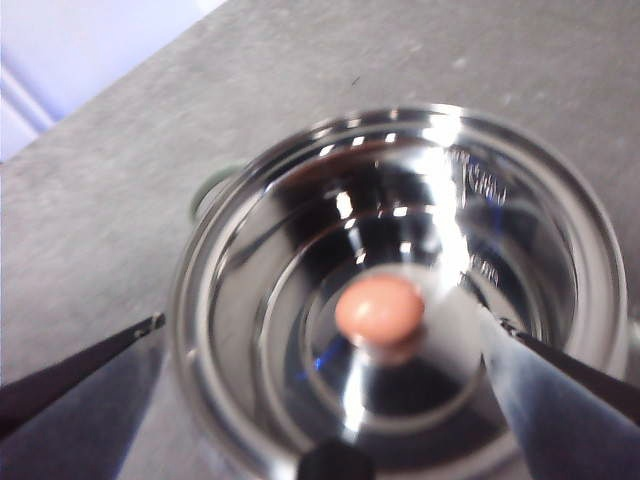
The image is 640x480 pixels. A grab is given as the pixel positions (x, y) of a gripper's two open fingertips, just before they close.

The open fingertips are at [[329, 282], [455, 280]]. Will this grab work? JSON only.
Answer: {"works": false, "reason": "slips"}

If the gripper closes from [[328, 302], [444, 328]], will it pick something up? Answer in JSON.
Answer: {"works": true}

